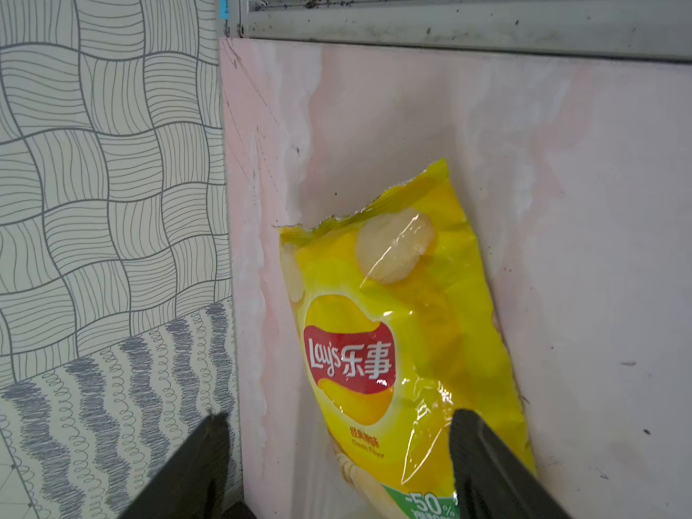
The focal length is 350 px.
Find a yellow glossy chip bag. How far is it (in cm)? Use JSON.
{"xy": [405, 354], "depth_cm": 18.7}
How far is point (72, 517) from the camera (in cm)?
48.1
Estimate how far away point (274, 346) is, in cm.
43.5
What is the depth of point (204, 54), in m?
0.402
